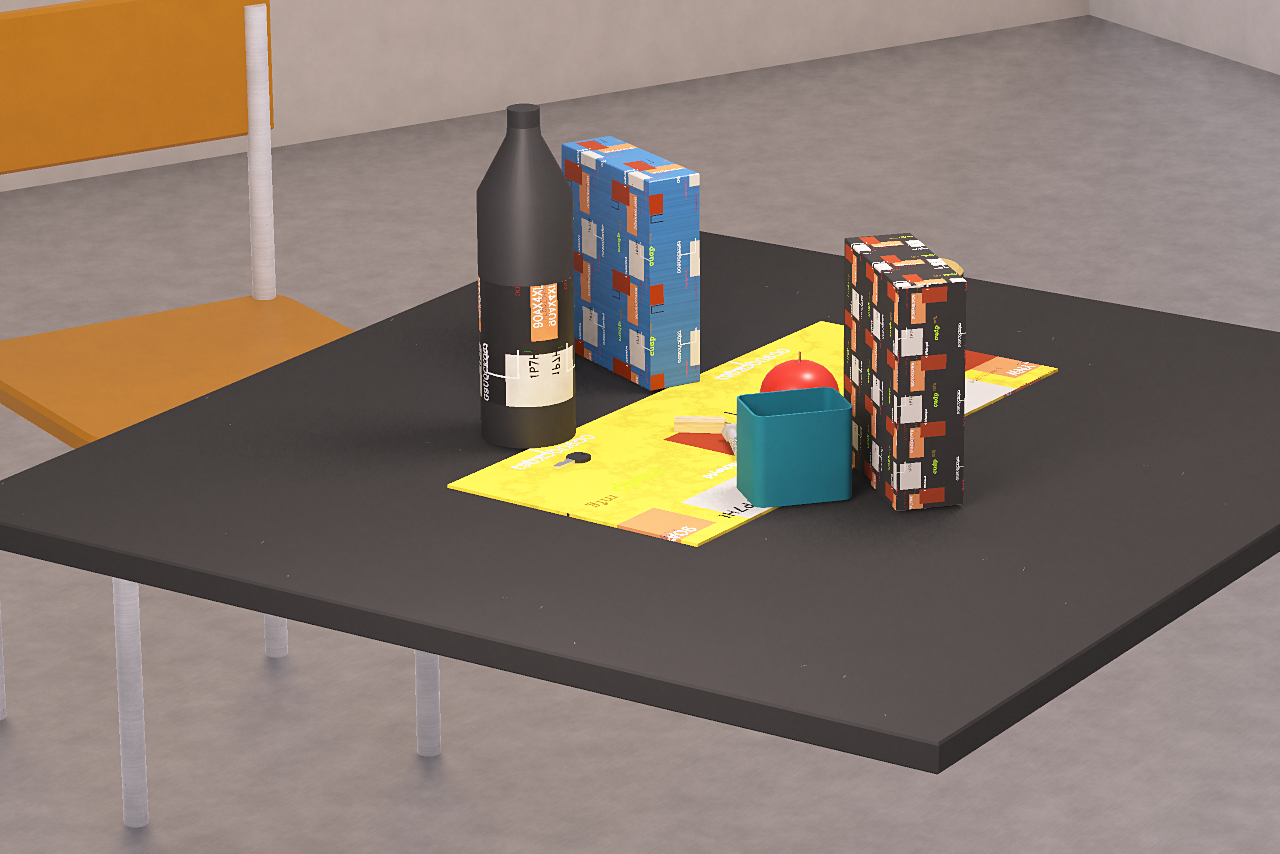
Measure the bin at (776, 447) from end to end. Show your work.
Actual size ≈ 10.2 cm
Opposite edges: (736, 447), (851, 447)
Size in the image = 851 - 736 = 115 px
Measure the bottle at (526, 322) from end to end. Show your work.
Actual size ≈ 31.7 cm
Opposite edges: (522, 104), (529, 447)
Size in the image = sqrt((529 - 522)^2 + (447 - 104)^2) = 343 px
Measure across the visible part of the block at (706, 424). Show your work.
Actual size ≈ 4.6 cm
Opposite edges: (674, 424), (724, 425)
Size in the image = sqrt((724 - 674)^2 + (425 - 424)^2) = 50 px
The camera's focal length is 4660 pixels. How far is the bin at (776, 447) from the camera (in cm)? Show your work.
Distance from the camera = focal length * actual size / size in the image = 4660 * 10.2 / 115 = 413.3 cm
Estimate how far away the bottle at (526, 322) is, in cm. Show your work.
Distance from the camera = focal length * actual size / size in the image = 4660 * 31.7 / 343 = 430.7 cm
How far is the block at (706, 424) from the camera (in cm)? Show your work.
Distance from the camera = focal length * actual size / size in the image = 4660 * 4.6 / 50 = 428.7 cm
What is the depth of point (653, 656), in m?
3.787
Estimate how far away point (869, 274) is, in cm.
412.2
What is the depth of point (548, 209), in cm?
421.4
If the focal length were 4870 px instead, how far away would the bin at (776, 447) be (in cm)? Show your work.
Distance from the camera = focal length * actual size / size in the image = 4870 * 10.2 / 115 = 431.9 cm
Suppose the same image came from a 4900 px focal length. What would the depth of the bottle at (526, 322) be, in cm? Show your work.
Distance from the camera = focal length * actual size / size in the image = 4900 * 31.7 / 343 = 452.9 cm
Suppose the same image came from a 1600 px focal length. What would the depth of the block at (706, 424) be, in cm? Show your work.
Distance from the camera = focal length * actual size / size in the image = 1600 * 4.6 / 50 = 147.2 cm
